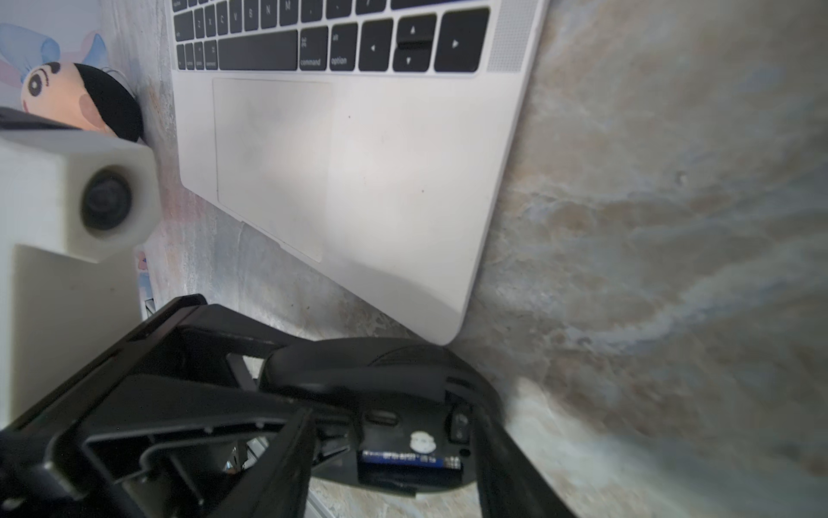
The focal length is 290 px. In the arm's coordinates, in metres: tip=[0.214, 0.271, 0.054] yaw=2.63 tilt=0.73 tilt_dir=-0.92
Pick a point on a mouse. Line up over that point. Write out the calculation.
Mouse: pixel (389, 373)
Where the gripper would land: (420, 404)
Offset right in the image ≈ -0.010 m
Offset up in the image ≈ 0.009 m
Image right, in the arm's axes = (cos(yaw), sin(yaw)) = (cos(2.63), sin(2.63)) = (-0.872, 0.490)
Image up, in the arm's axes = (-sin(yaw), cos(yaw)) = (-0.490, -0.872)
Move = offset right * image right + offset up * image up = -0.010 * (-0.872, 0.490) + 0.009 * (-0.490, -0.872) = (0.004, -0.013) m
Target = tip + move = (0.214, 0.271) + (0.004, -0.013) = (0.218, 0.258) m
Length of the move = sqrt(0.004^2 + (-0.013)^2) = 0.014 m
Lined up to begin with (within 0.02 m)? 0.014 < 0.02, so yes
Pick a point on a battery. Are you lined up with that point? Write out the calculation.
Battery: pixel (409, 461)
Where the gripper would land: (420, 404)
Offset right in the image ≈ -0.005 m
Offset up in the image ≈ -0.027 m
Image right, in the arm's axes = (cos(yaw), sin(yaw)) = (cos(2.63), sin(2.63)) = (-0.872, 0.490)
Image up, in the arm's axes = (-sin(yaw), cos(yaw)) = (-0.490, -0.872)
Move = offset right * image right + offset up * image up = -0.005 * (-0.872, 0.490) + (-0.027) * (-0.490, -0.872) = (0.018, 0.021) m
Target = tip + move = (0.214, 0.271) + (0.018, 0.021) = (0.232, 0.292) m
Length of the move = sqrt(0.018^2 + 0.021^2) = 0.028 m
Lined up (within 0.02 m)? 0.028 >= 0.02, so no
